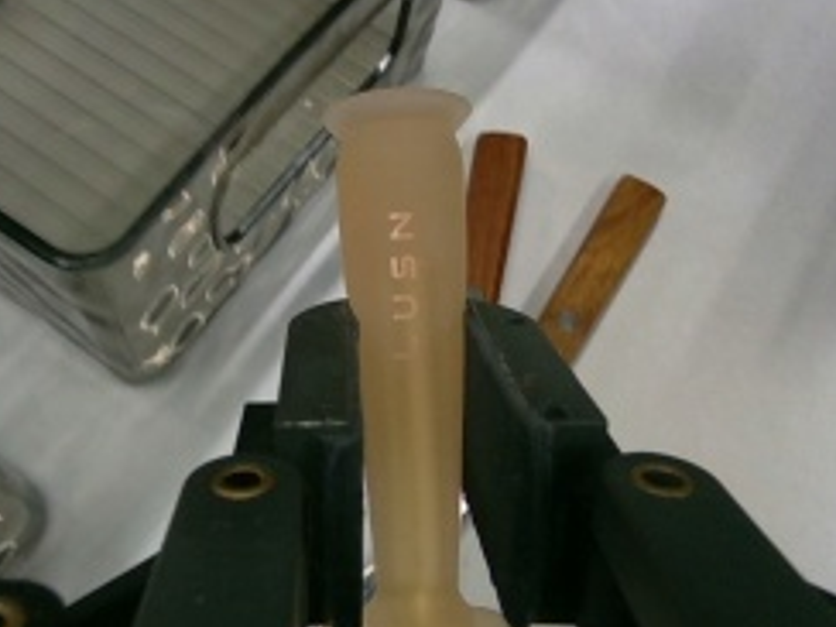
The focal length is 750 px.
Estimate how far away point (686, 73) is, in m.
0.27
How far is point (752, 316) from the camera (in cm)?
23.1
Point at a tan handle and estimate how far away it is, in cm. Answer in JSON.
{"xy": [591, 282], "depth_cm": 21.7}
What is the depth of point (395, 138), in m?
0.08
